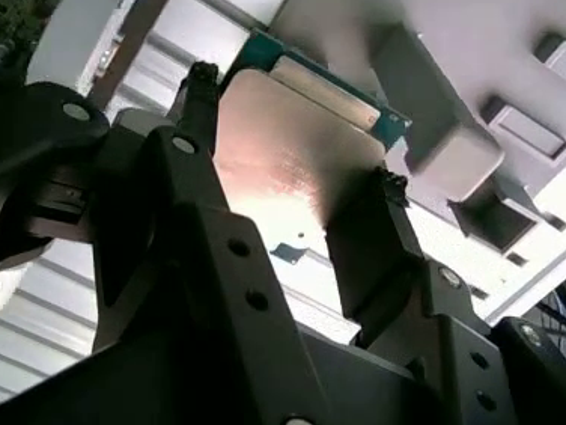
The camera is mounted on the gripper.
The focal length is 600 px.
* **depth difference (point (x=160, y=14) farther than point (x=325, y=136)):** 18.6 centimeters
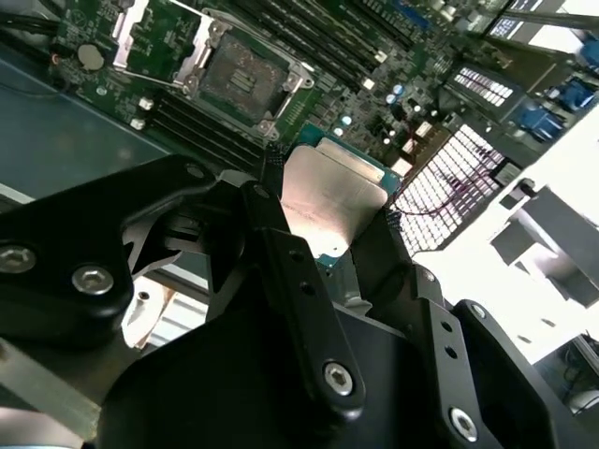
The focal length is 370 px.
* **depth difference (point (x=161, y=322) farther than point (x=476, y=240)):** 28.7 centimeters
